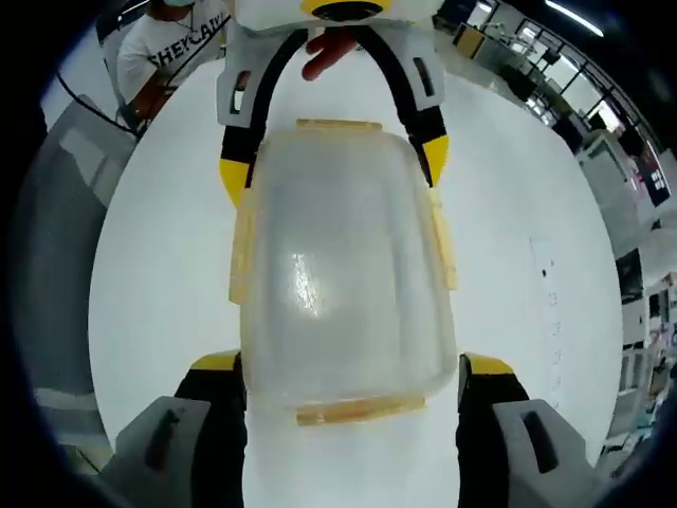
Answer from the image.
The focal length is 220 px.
How far is the spot at (423, 76) from me, looking through this camera? I need it in cm. Just the number.
9.3
Judging from the image, how far is the spot at (248, 237) from the spot at (523, 192)? I need it in cm. Just the number.
37.0
Distance of the spot at (509, 289) relative to the spot at (273, 123)? I need it in cm. Just the number.
33.2
Guess how far the spot at (208, 245) is from the lens. I need it in cm. Just the number.
17.0
Depth of the spot at (248, 237) from the viewer? I need it in cm. Just the number.
11.6
